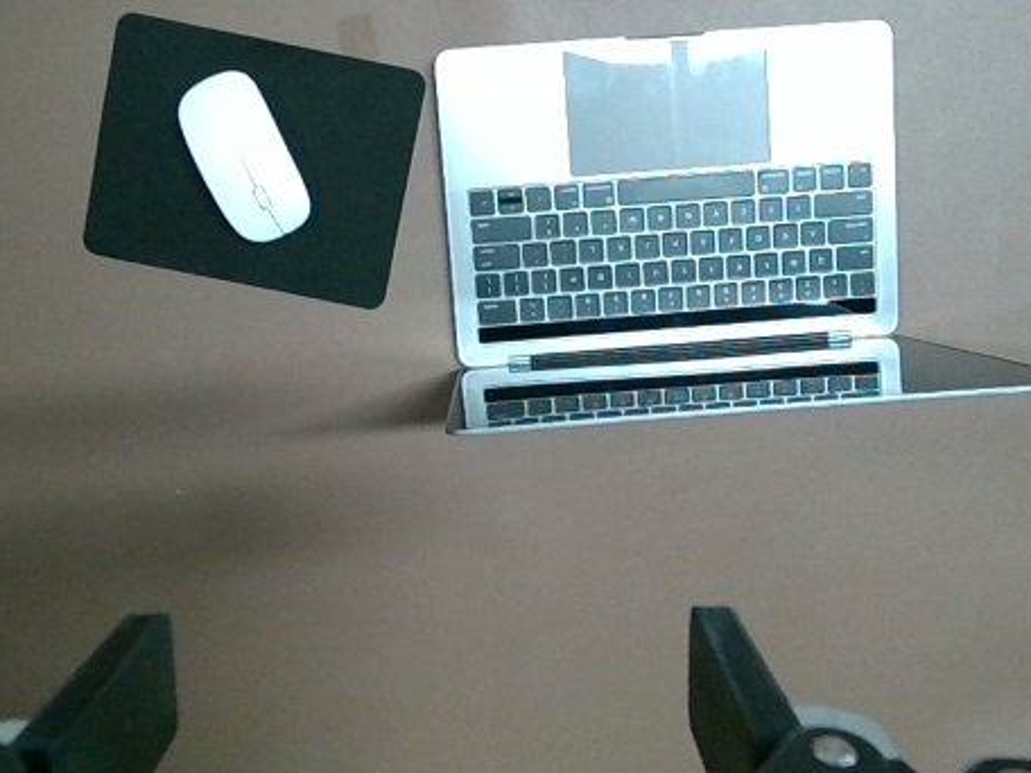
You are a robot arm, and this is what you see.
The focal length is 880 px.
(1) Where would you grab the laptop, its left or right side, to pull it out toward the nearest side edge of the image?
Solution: right
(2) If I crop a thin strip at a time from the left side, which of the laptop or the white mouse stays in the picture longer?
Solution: the laptop
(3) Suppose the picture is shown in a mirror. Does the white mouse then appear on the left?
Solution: no
